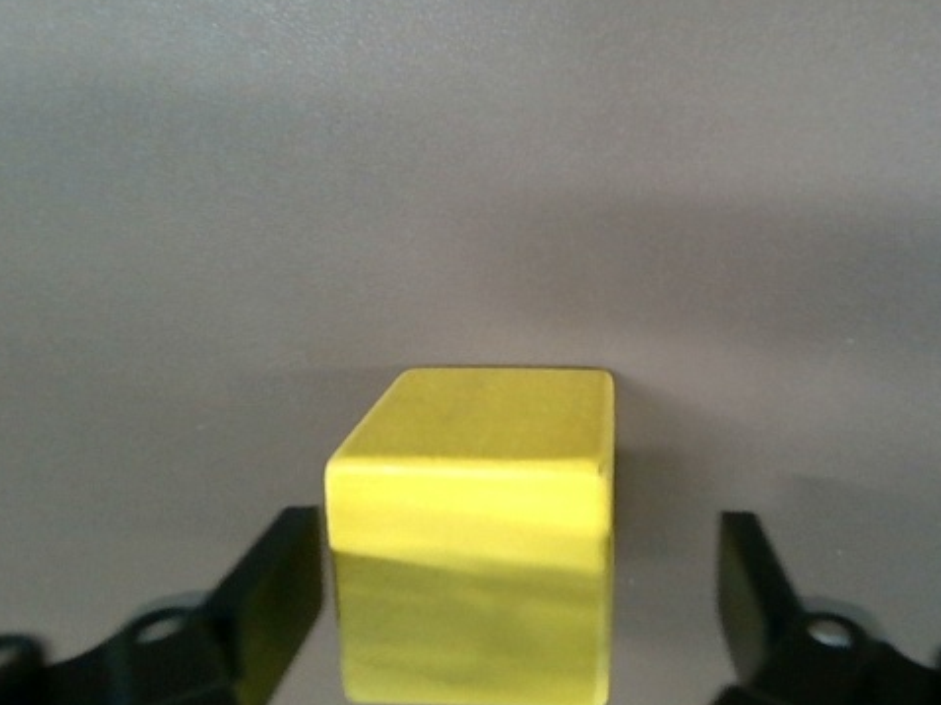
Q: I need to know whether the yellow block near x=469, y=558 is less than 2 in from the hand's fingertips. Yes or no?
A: Yes.
